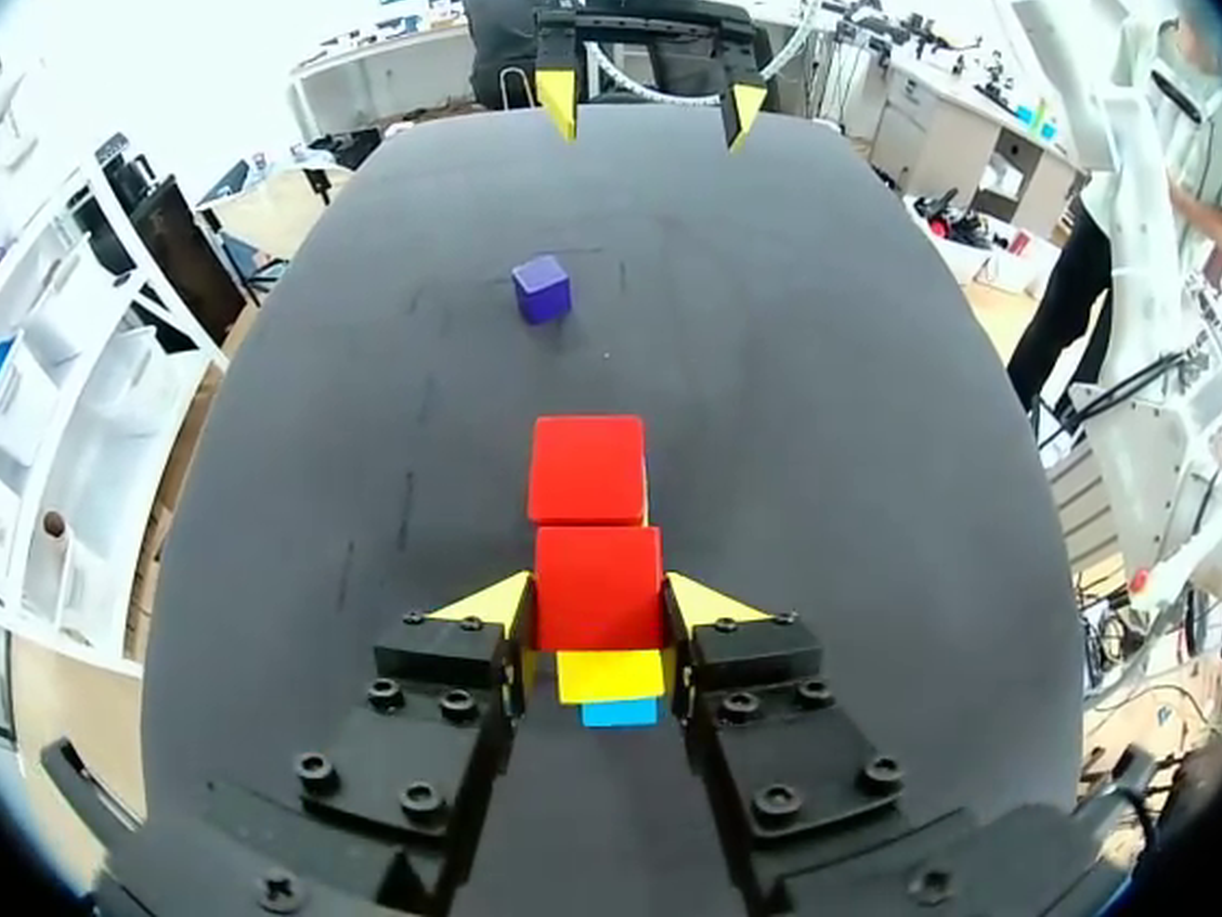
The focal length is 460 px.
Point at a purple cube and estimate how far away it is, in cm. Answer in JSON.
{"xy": [540, 278], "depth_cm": 29.4}
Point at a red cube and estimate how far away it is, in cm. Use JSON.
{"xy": [599, 575], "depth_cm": 10.2}
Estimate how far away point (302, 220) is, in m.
0.94
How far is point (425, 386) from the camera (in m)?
0.29
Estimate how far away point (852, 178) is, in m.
0.44
